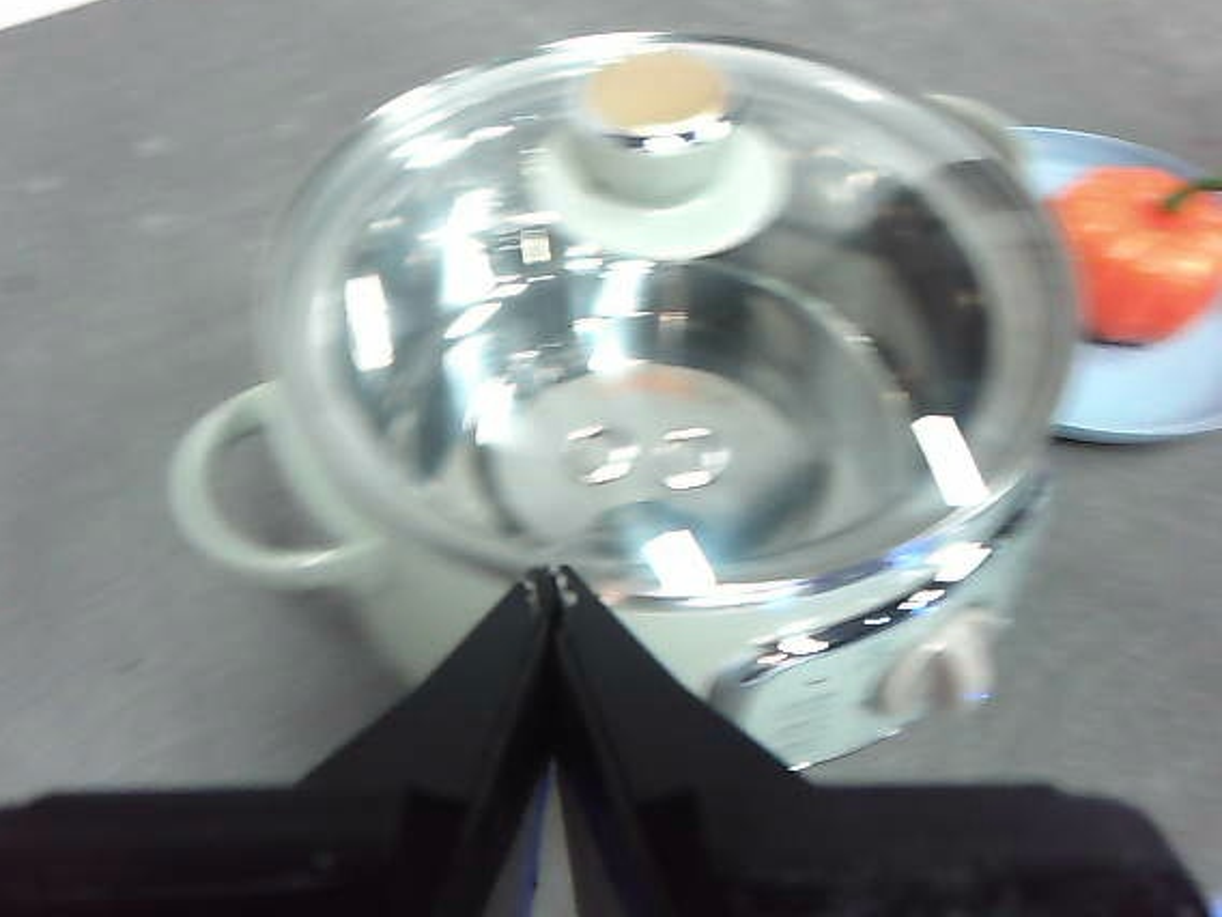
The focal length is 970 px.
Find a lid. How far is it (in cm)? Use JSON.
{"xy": [678, 315], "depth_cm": 39.9}
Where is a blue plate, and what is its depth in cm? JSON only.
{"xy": [1128, 394], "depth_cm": 41.9}
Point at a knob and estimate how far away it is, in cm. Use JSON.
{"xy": [947, 670], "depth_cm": 26.7}
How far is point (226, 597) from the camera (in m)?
0.396
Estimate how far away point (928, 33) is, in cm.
61.7
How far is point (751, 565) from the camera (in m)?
0.233
